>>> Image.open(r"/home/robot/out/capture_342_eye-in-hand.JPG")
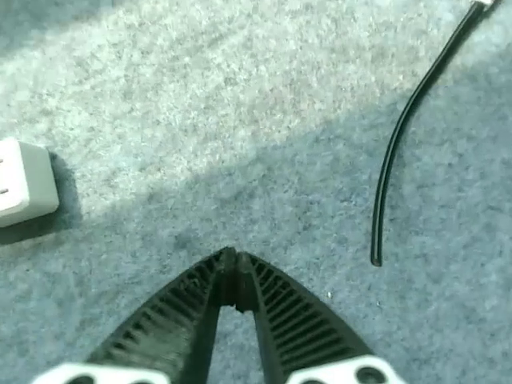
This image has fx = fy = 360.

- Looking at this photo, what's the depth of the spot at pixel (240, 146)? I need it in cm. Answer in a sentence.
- From where the picture was taken, the spot at pixel (240, 146) is about 15.5 cm away.
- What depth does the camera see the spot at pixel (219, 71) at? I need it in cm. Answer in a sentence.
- The range from the camera to the spot at pixel (219, 71) is 16.0 cm.
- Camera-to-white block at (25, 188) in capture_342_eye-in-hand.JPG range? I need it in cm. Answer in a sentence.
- Measured from the camera, the white block at (25, 188) in capture_342_eye-in-hand.JPG is 13.7 cm away.
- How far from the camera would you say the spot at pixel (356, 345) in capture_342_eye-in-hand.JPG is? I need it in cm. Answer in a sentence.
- Relative to the camera, the spot at pixel (356, 345) in capture_342_eye-in-hand.JPG sits at a depth of 8.1 cm.
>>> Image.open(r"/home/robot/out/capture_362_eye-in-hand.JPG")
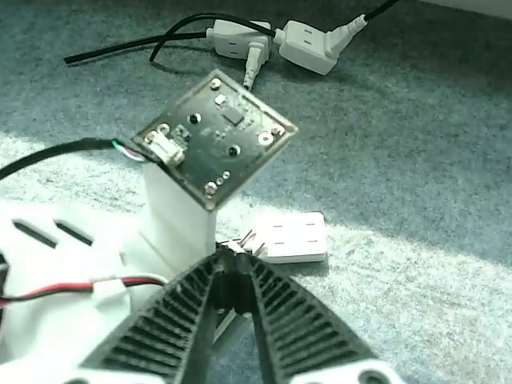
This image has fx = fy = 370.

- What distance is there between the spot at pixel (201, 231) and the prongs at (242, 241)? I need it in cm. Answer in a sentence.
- The spot at pixel (201, 231) and the prongs at (242, 241) are 13.4 cm apart.
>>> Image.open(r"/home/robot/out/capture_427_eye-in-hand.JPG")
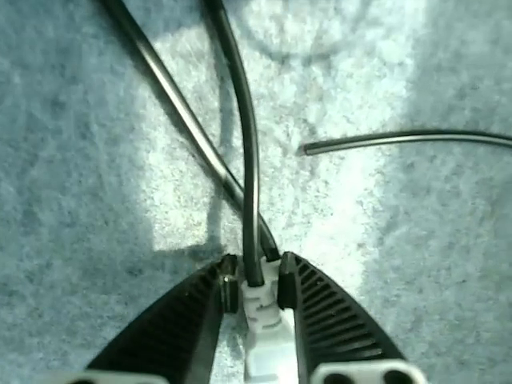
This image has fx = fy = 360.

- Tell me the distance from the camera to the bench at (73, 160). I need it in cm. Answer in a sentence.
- The picture puts the bench at (73, 160) at a depth of 12.0 cm.
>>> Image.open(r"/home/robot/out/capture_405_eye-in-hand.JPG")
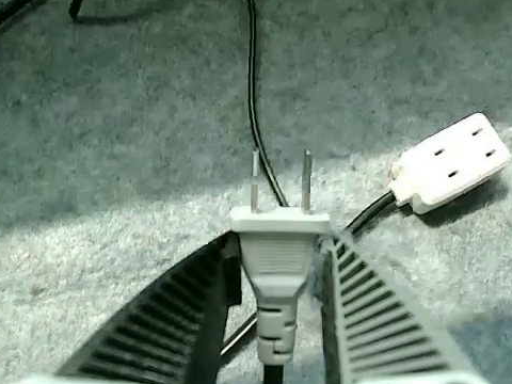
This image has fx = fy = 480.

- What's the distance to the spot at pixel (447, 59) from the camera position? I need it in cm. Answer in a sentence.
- Relative to the camera, the spot at pixel (447, 59) sits at a depth of 26.5 cm.
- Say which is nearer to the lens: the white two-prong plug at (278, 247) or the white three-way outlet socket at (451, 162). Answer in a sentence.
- The white two-prong plug at (278, 247) and the white three-way outlet socket at (451, 162) differ in depth, and the closer of them is the white two-prong plug.
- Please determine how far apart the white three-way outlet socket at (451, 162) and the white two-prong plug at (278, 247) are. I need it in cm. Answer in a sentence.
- The distance separating the white three-way outlet socket at (451, 162) and the white two-prong plug at (278, 247) is roughly 13.9 cm.
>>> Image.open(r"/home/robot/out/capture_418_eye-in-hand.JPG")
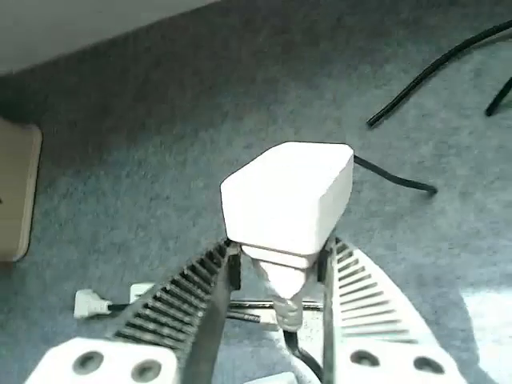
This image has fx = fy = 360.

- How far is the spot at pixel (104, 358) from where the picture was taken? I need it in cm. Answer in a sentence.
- The camera sees the spot at pixel (104, 358) at a depth of 7.2 cm.
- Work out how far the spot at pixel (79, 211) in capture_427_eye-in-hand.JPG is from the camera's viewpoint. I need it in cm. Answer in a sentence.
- The estimated depth of the spot at pixel (79, 211) in capture_427_eye-in-hand.JPG from the camera is 12.8 cm.
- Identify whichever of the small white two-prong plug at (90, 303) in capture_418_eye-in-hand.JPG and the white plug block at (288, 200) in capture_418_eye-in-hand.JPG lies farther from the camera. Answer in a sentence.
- Of the pair the small white two-prong plug at (90, 303) in capture_418_eye-in-hand.JPG and the white plug block at (288, 200) in capture_418_eye-in-hand.JPG, the one farther out is the small white two-prong plug.
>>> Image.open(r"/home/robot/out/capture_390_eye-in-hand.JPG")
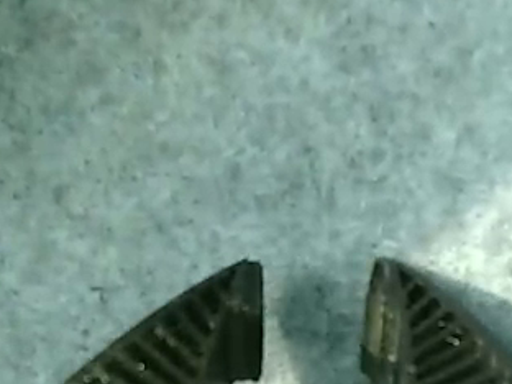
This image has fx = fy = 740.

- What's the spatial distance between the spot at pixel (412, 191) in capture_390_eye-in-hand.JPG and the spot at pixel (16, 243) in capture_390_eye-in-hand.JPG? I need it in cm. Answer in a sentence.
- The estimated distance from the spot at pixel (16, 243) in capture_390_eye-in-hand.JPG to the spot at pixel (412, 191) in capture_390_eye-in-hand.JPG is 7.4 cm.
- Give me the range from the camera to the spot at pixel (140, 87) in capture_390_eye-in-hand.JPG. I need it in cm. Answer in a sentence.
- Measured from the camera, the spot at pixel (140, 87) in capture_390_eye-in-hand.JPG is 13.2 cm away.
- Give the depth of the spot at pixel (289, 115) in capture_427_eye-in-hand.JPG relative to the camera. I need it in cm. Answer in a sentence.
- Looking through the camera, the spot at pixel (289, 115) in capture_427_eye-in-hand.JPG is about 11.7 cm away.
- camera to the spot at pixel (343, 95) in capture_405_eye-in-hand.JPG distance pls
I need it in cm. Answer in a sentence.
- The scene depth at the spot at pixel (343, 95) in capture_405_eye-in-hand.JPG is 25.3 cm.
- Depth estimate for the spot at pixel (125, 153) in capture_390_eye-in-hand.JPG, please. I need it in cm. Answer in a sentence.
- The depth of the spot at pixel (125, 153) in capture_390_eye-in-hand.JPG is 13.4 cm.
